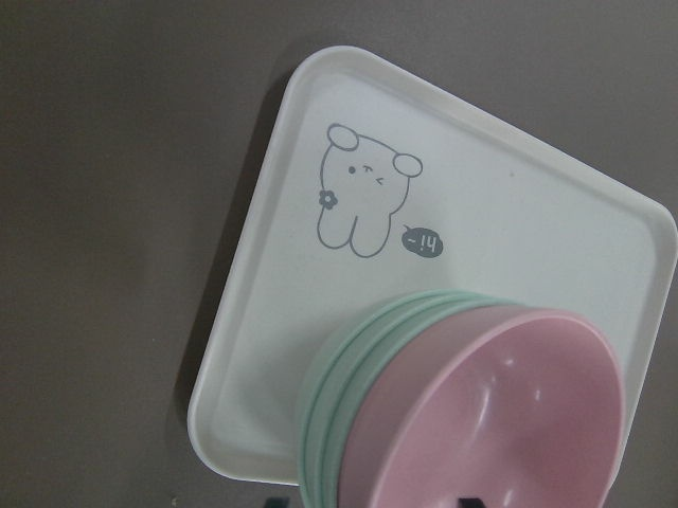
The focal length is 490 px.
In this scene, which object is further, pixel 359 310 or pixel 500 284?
pixel 500 284

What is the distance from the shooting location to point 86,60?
208mm

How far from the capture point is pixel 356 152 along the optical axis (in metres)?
0.259

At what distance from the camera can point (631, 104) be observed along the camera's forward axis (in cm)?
33.9

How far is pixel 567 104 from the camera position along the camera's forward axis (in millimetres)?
315

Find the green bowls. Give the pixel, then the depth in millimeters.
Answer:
(319, 422), 224 millimeters

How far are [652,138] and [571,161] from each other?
0.277 feet

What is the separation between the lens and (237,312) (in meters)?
0.241

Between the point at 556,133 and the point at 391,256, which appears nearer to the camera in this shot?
the point at 391,256

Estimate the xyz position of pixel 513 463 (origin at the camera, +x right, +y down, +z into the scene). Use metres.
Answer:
(0.100, 0.119, 0.283)

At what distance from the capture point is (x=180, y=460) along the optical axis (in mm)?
238

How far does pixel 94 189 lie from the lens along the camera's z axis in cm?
21.3

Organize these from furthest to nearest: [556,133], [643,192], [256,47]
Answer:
1. [643,192]
2. [556,133]
3. [256,47]

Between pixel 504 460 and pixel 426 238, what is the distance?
0.446ft

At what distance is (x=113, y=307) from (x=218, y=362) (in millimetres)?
54

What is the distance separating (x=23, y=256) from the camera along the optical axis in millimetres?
205

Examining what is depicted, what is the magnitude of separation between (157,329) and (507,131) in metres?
0.224

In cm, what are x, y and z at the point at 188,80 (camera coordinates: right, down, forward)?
(-6.9, -8.0, 22.4)
